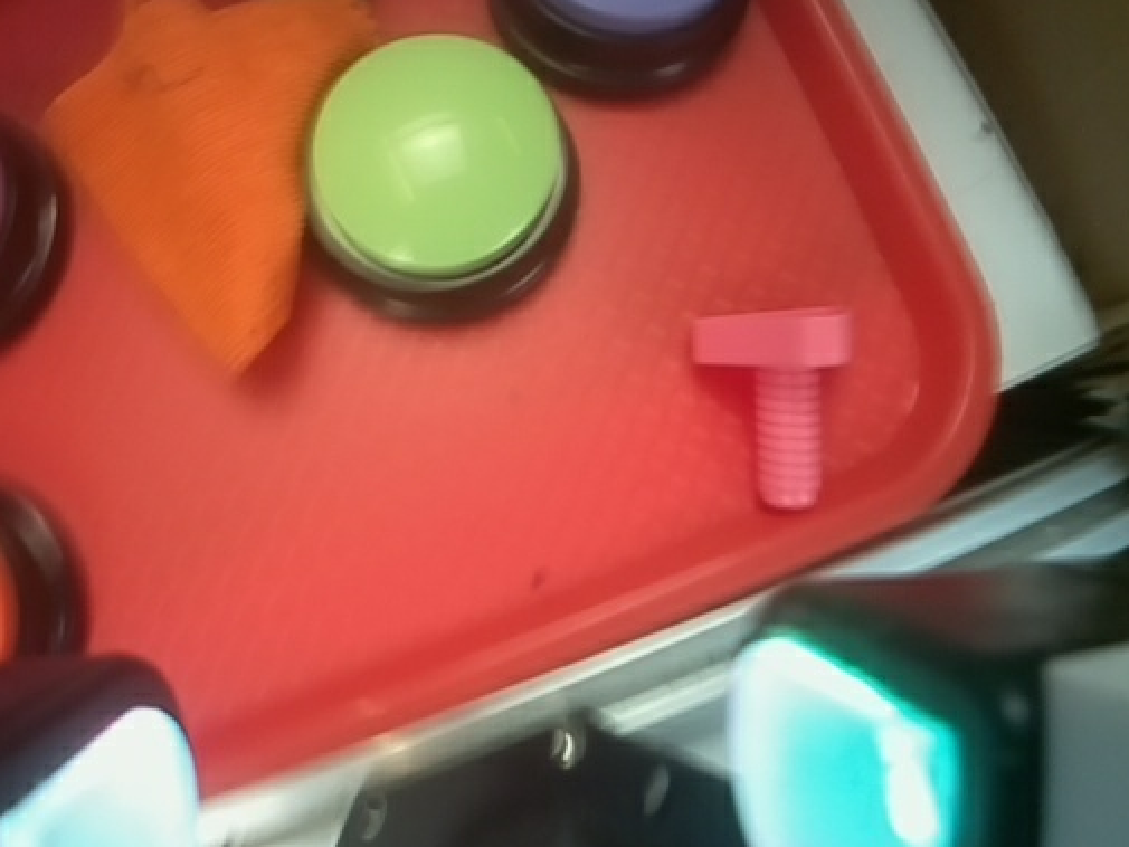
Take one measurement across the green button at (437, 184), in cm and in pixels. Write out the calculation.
Actual size ≈ 8.0 cm
Edge pixels: (437, 36), (437, 276)
Apparent size = 276 − 36 = 240 px
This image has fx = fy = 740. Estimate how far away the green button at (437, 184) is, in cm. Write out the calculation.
Distance = focal length × actual size / apparent size = 740 × 8.0 / 240 = 24.7 cm
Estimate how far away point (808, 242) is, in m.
0.272
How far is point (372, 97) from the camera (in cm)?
23.7
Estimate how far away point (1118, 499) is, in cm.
24.7
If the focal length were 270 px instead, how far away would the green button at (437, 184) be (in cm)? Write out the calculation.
Distance = focal length × actual size / apparent size = 270 × 8.0 / 240 = 9.0 cm
